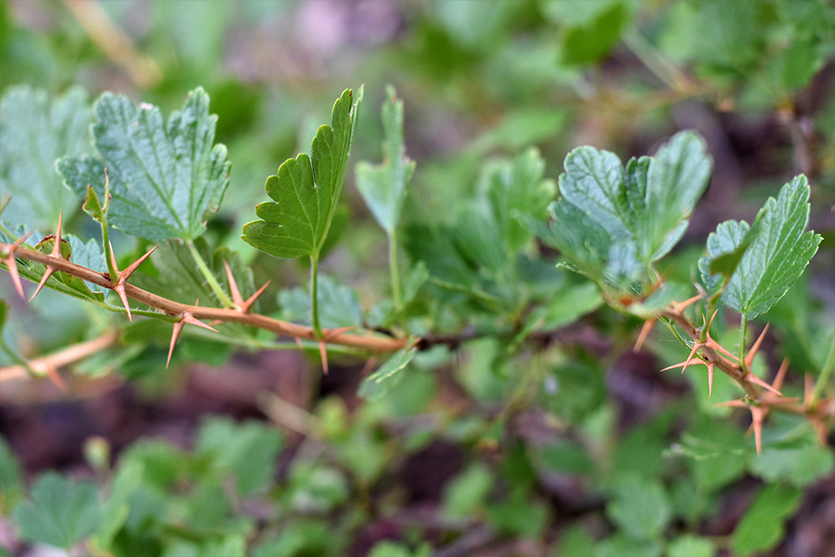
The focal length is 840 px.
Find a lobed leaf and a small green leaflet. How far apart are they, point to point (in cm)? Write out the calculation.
Lobed leaf: pixel (306, 189), depth ≈ 12.0 cm
Small green leaflet: pixel (624, 208), depth ≈ 12.1 cm
Gap in the image plane ≈ 4.6 cm
Depth gap = 12.1 - 12.0 = 0.1 cm
Straight-line distance = √(gap in the image plane² + depth gap²) = √(4.6² + 0.1²) = 4.6 cm
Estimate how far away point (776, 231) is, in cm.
11.5
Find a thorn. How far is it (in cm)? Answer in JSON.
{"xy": [53, 254], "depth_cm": 11.2}
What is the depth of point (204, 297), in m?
0.132
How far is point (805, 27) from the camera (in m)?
0.154
